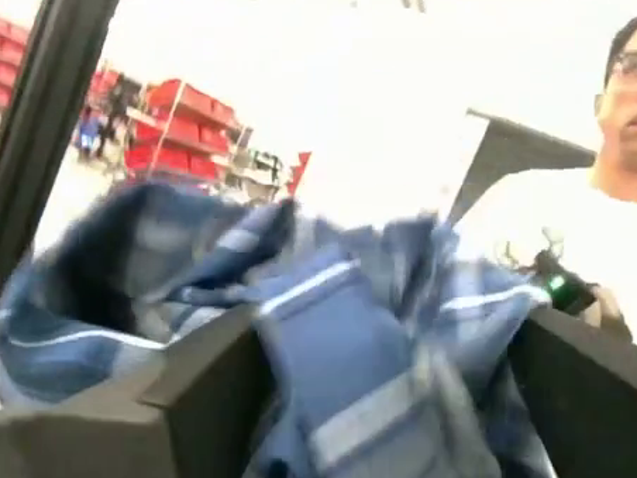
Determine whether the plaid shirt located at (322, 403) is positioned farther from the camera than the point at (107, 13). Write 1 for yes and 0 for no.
0
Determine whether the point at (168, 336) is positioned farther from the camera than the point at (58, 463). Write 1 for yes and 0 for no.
1
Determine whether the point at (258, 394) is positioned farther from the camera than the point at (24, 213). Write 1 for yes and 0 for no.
0
